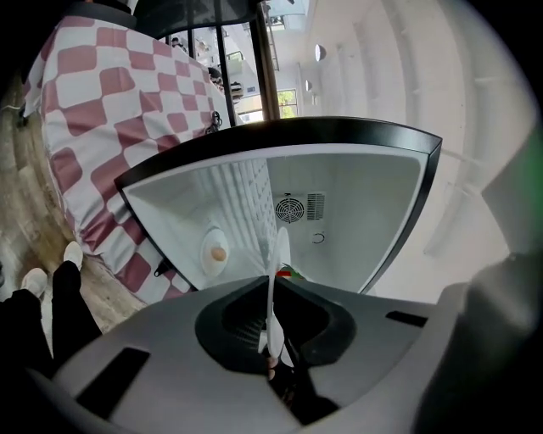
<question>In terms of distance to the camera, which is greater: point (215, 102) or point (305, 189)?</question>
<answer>Point (215, 102)</answer>
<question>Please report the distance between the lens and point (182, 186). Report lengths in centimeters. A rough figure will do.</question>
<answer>About 27 cm</answer>
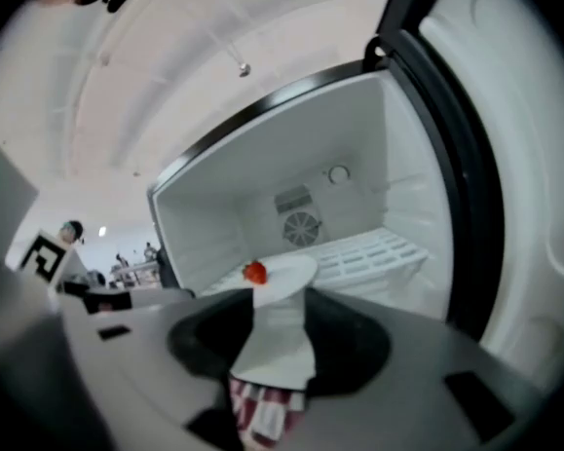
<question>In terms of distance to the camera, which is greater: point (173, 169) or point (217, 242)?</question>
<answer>Point (217, 242)</answer>
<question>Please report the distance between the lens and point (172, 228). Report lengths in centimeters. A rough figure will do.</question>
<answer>About 22 cm</answer>
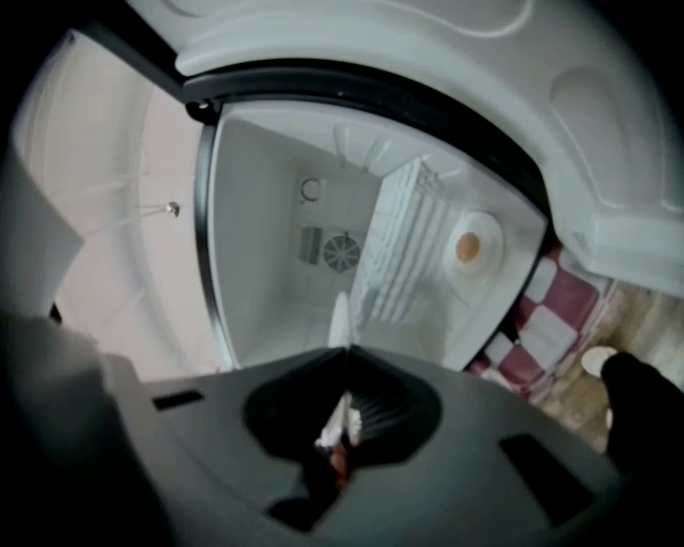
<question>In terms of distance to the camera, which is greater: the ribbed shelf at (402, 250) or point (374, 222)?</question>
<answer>The ribbed shelf at (402, 250)</answer>
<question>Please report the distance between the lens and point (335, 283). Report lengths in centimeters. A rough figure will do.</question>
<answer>About 39 cm</answer>
